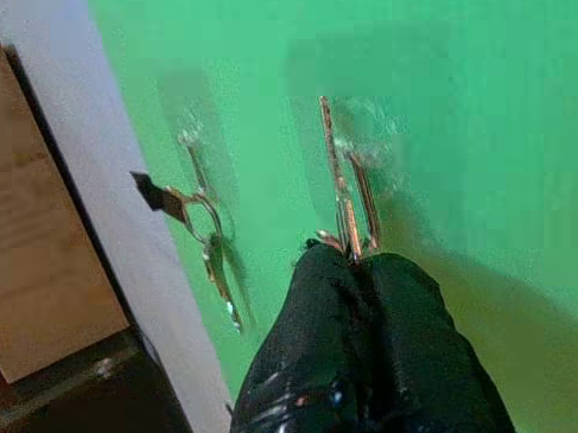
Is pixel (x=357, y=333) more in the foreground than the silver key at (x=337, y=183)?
yes
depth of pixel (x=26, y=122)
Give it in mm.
approximately 578 millimeters
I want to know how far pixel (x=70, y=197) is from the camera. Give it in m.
approximately 0.616 meters
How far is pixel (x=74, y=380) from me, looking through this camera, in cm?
approximately 61.8 centimeters
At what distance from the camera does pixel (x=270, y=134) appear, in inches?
approximately 5.5 inches
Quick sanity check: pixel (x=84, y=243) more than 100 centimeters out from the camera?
no
